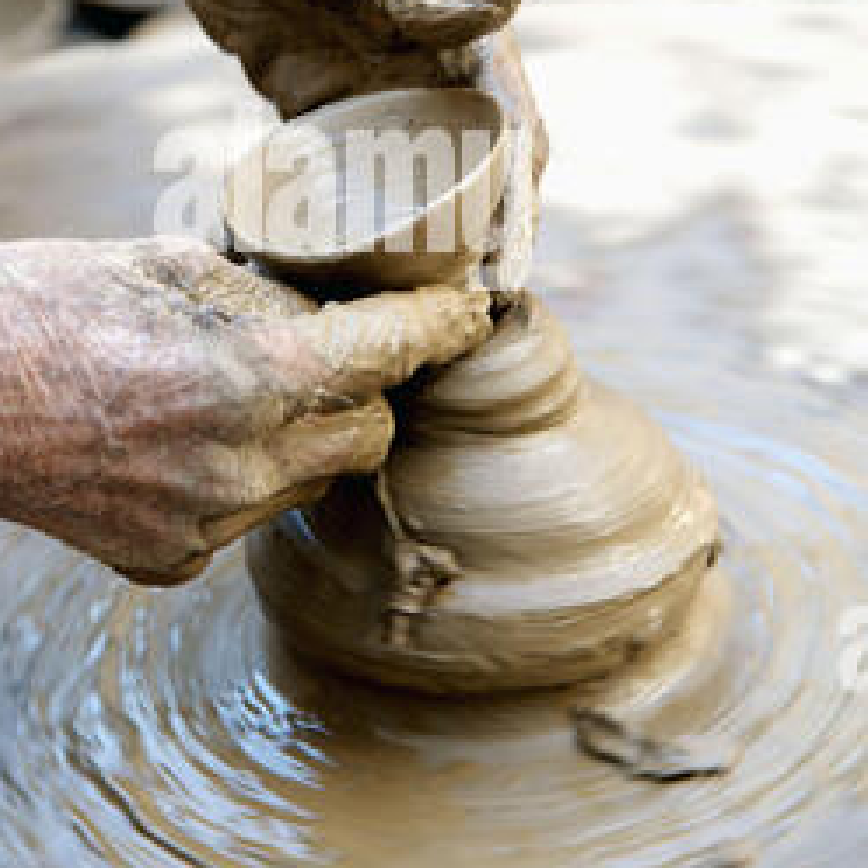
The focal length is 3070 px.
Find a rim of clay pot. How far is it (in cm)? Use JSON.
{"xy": [383, 236], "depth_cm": 82.6}
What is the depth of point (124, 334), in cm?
82.1
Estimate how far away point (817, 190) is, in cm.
112.2
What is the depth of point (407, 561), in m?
0.88
